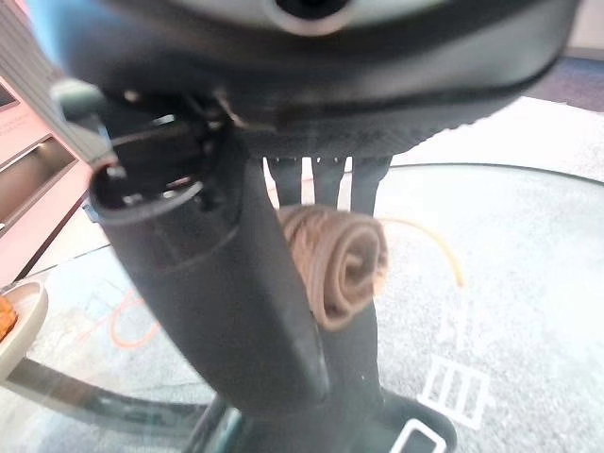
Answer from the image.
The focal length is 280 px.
Prompt: Guess how far pixel x=283, y=388 is from the lens. Measure in centimetres. Round it.
Response: Roughly 7 cm

Prompt: Guess how far pixel x=172, y=186 is from the lens. Measure in centimetres. Round it.
Response: Roughly 5 cm

Prompt: Guess how far pixel x=440, y=427 is from the lens. Measure in centimetres. Round it.
Response: Roughly 11 cm

Prompt: Guess how far pixel x=137, y=104 is from the lens. Measure in centimetres. Round it.
Response: Roughly 5 cm

